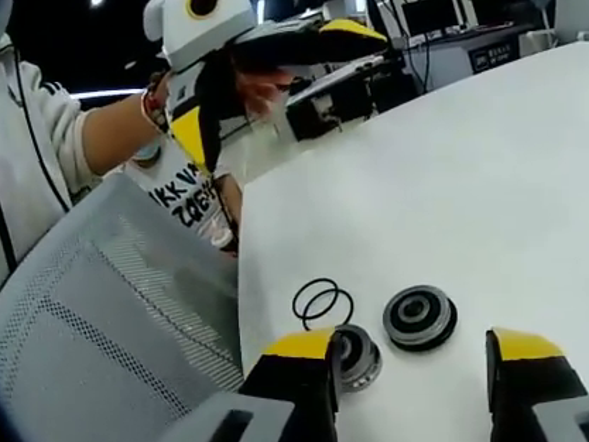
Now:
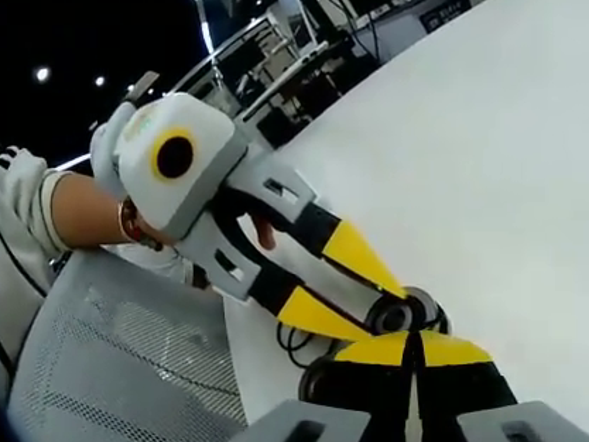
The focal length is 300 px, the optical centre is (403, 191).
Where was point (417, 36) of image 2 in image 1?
[462, 71]
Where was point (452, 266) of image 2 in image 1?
[460, 279]
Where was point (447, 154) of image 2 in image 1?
[472, 190]
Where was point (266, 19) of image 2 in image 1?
[320, 12]
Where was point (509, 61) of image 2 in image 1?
[543, 120]
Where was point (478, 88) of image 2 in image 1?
[510, 138]
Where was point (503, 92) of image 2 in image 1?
[531, 148]
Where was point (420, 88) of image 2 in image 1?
[459, 124]
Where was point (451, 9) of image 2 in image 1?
[500, 50]
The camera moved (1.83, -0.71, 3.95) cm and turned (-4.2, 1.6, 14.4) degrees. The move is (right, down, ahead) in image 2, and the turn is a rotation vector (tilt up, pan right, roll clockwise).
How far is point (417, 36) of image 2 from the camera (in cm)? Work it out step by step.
Same point in image 1: (462, 71)
Lens distortion: too large to triangulate
Depth by eye ≈ 192.5 cm
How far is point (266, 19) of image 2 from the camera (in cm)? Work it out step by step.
Same point in image 1: (320, 12)
Lens distortion: too large to triangulate
Depth by eye ≈ 419.5 cm
